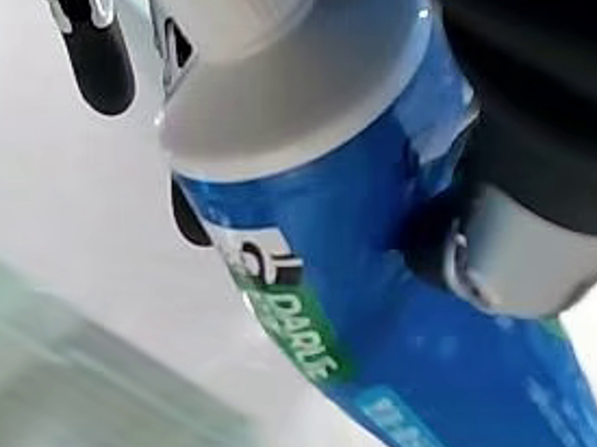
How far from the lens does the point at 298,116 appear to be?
0.102 metres

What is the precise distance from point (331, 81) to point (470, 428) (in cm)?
7.9

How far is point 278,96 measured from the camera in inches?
4.05

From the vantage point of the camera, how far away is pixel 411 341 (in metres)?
0.128

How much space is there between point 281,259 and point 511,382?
55 millimetres

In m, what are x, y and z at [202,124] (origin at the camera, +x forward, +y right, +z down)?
(0.107, -0.015, -0.016)

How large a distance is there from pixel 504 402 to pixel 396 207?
2.07 inches

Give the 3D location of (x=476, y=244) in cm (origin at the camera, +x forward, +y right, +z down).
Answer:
(10.7, 2.7, 0.3)

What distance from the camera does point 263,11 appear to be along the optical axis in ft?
0.326

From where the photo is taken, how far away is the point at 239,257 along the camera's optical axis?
121mm

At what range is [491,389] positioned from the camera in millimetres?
137

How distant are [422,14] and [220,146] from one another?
0.037m

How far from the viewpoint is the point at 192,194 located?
11.8cm

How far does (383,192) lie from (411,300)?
0.025 m

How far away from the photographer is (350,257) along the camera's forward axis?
116 mm

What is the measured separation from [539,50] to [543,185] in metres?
0.025

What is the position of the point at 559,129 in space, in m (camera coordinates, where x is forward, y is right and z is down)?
(0.067, 0.025, -0.009)

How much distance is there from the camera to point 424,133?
10.9 cm
